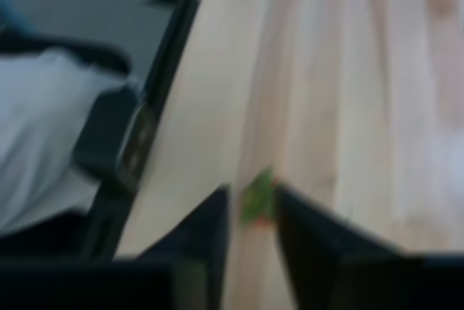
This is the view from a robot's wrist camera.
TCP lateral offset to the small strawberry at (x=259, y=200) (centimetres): right by 1
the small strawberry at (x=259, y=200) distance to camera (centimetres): 20
